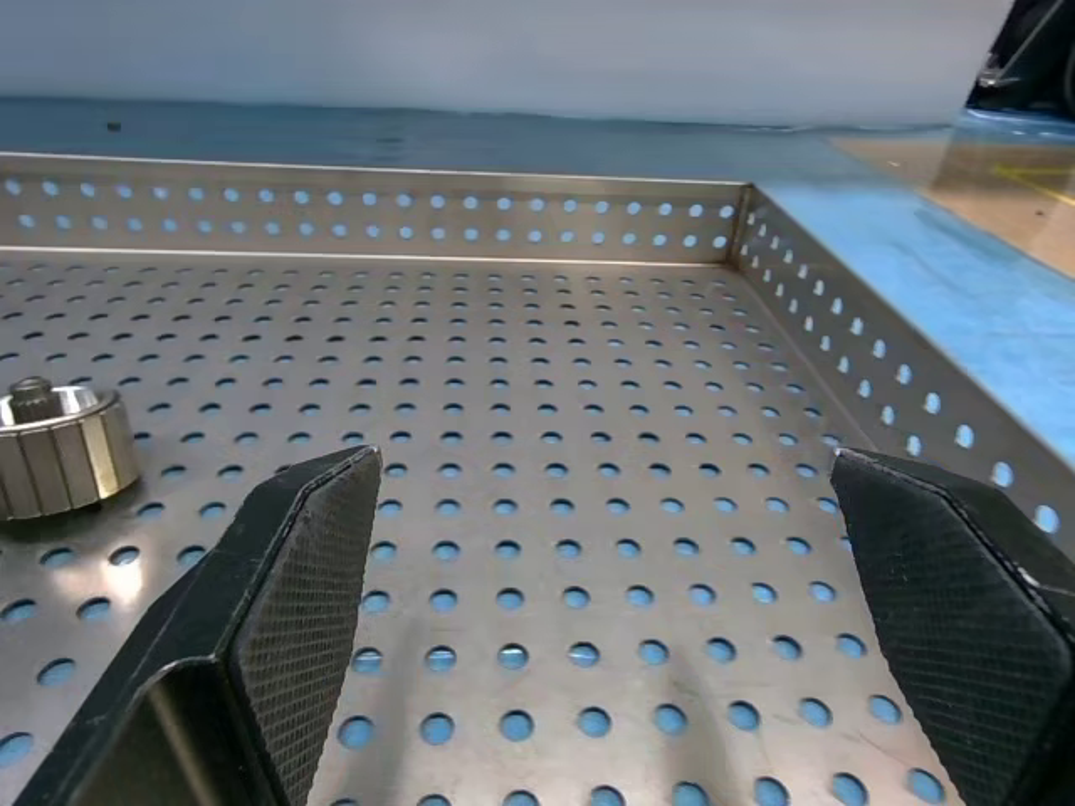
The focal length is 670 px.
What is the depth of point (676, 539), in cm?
17.5
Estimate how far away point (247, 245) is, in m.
0.314
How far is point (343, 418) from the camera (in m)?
0.210
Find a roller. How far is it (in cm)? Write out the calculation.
Pixel: (59, 450)
Edge pixels: (69, 385), (69, 511)
Size in the image = 511 - 385 = 126 px
Real size: about 3.4 cm
Distance = focal length * real size / size in the image = 670 * 3.4 / 126 = 18.1 cm
